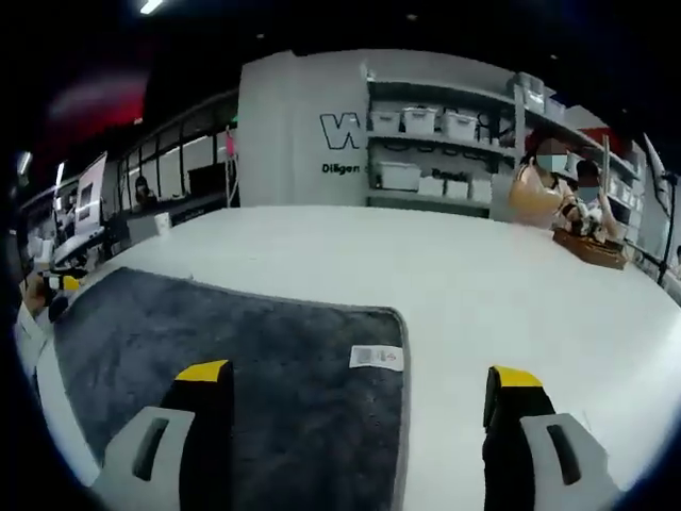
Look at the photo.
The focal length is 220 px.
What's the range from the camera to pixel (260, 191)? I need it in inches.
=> 104.1in
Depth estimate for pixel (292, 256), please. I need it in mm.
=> 451mm
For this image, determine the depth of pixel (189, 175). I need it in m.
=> 3.028m
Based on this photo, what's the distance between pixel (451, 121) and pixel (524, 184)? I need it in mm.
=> 1094mm
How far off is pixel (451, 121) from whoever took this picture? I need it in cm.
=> 156.7cm
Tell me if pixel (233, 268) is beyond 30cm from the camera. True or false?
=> True
